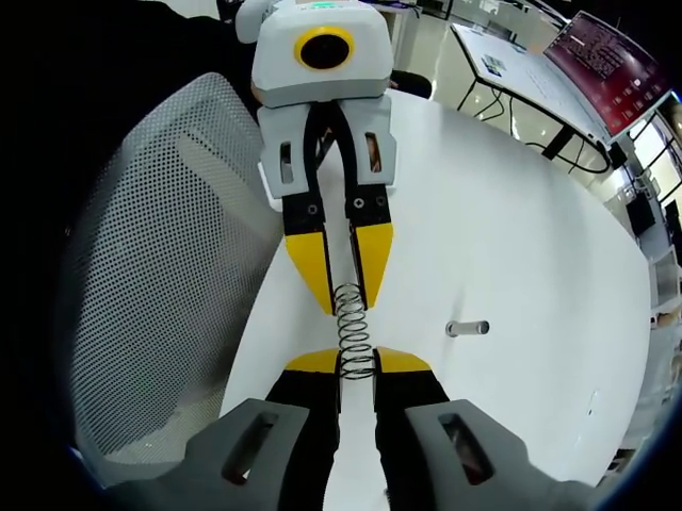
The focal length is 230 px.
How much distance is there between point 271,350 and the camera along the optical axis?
0.191 metres

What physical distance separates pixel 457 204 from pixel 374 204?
7.12 inches

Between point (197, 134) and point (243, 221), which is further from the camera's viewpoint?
point (243, 221)

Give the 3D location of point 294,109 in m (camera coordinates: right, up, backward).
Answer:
(-0.030, 0.079, -0.103)

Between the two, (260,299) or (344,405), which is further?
(260,299)

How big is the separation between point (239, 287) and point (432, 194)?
0.813 ft

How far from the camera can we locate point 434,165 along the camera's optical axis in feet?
0.891

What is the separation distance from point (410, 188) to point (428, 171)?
4.2 cm

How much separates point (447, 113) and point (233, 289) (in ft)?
1.401

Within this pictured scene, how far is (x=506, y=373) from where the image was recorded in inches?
7.11

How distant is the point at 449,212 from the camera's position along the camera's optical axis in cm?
24.6

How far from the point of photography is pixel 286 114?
0.103m

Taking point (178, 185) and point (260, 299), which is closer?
point (178, 185)

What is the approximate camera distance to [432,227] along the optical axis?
9.40 inches

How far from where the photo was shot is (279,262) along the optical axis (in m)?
0.221

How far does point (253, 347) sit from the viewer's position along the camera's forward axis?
191 millimetres

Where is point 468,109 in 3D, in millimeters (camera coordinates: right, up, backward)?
(960, 1165, -1371)

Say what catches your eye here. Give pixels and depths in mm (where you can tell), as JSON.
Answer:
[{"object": "held spring", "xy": [352, 326]}, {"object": "pin", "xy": [467, 328], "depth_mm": 163}]
